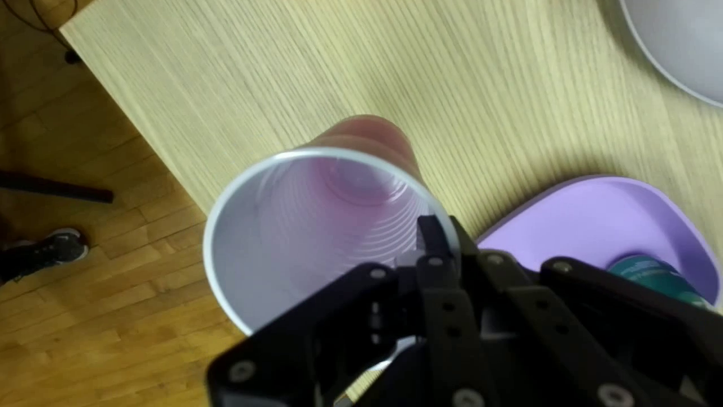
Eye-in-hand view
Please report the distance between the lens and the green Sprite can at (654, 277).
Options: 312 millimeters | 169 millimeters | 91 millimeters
312 millimeters
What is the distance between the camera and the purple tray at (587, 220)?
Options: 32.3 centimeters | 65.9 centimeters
32.3 centimeters
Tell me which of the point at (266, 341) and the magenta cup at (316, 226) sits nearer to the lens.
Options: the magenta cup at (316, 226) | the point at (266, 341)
the point at (266, 341)
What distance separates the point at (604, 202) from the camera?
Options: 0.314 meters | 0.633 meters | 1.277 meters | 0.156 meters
0.314 meters
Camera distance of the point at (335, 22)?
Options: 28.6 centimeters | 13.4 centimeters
28.6 centimeters
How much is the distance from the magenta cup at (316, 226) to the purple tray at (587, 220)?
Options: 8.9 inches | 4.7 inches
8.9 inches
